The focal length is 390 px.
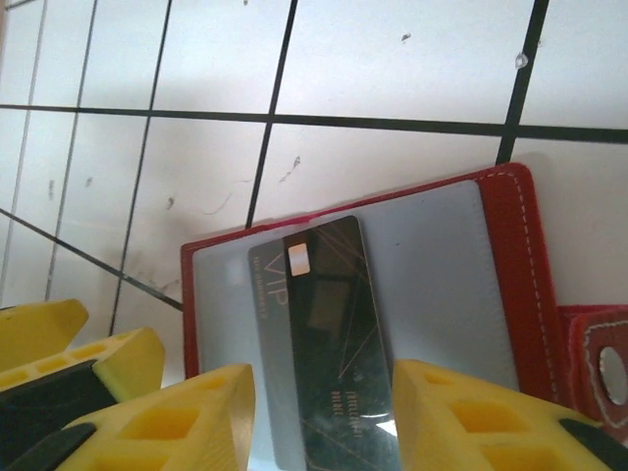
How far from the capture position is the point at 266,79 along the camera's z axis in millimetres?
176

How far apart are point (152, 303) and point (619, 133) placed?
0.216 meters

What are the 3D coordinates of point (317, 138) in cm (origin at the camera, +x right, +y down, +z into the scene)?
(0.2, -4.1, 15.7)

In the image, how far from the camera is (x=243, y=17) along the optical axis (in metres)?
0.188

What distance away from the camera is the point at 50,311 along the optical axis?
0.707 ft

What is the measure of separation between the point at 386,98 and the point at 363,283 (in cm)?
6.7

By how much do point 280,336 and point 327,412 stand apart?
3.3 cm

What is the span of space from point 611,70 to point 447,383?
0.310ft

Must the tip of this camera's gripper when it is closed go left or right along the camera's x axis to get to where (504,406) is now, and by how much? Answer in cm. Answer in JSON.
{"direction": "right", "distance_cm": 3.2}

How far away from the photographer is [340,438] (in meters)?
0.131

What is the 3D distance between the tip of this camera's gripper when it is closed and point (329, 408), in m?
0.048

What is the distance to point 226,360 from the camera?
0.552 feet

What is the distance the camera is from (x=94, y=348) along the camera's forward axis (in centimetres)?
13.9

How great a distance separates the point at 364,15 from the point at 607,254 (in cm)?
11.7

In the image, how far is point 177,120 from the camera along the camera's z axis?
0.703 ft

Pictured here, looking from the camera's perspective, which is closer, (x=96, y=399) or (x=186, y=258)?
(x=96, y=399)

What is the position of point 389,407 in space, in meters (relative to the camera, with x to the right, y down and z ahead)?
(0.024, 0.054, 0.123)

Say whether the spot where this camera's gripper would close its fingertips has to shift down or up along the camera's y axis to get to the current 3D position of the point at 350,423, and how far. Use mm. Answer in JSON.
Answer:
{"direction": "down", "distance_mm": 27}

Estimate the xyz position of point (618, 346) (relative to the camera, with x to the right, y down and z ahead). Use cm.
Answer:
(7.5, 2.6, 9.4)

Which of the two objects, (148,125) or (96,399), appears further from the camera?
(148,125)

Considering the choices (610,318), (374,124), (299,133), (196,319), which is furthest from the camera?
(196,319)

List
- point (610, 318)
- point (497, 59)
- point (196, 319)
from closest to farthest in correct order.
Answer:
point (610, 318), point (497, 59), point (196, 319)

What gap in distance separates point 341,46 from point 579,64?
0.083 metres

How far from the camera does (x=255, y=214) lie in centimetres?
17.5

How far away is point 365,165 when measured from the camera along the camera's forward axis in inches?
5.67

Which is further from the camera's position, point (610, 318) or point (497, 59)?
point (497, 59)

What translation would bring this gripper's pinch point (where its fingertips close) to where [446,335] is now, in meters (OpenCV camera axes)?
(0.038, -0.005, 0.024)
